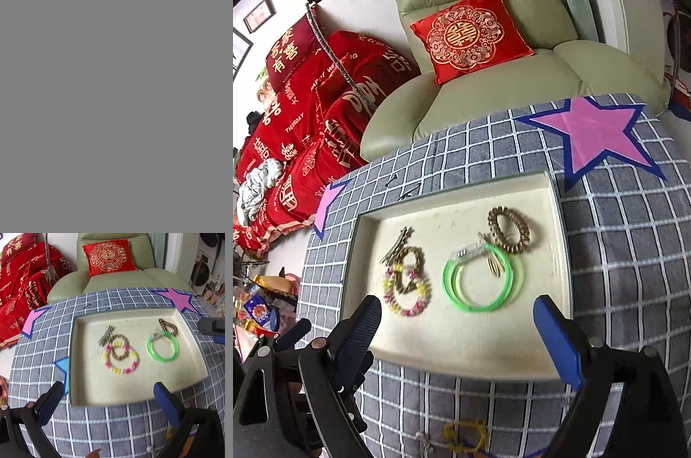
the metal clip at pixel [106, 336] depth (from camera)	24.2 centimeters.
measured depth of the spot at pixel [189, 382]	18.2 centimeters.
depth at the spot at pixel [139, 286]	54.5 centimeters.
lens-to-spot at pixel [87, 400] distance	17.8 centimeters.
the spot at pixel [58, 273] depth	80.7 centimeters.
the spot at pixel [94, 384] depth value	19.3 centimeters.
